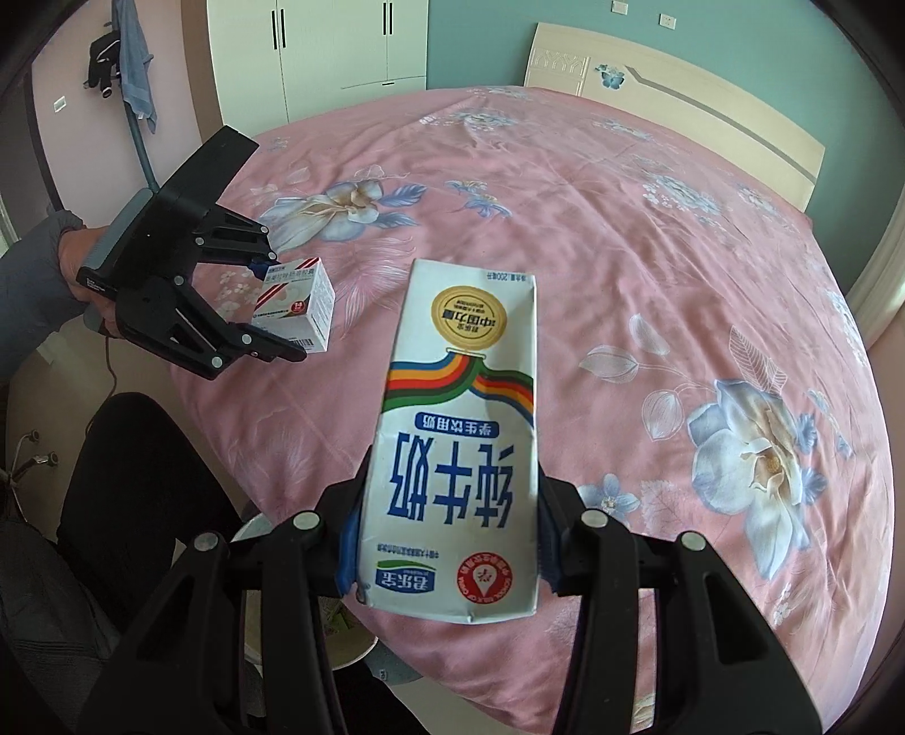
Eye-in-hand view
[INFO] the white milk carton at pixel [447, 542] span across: 5 centimeters
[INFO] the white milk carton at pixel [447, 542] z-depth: 8 centimeters
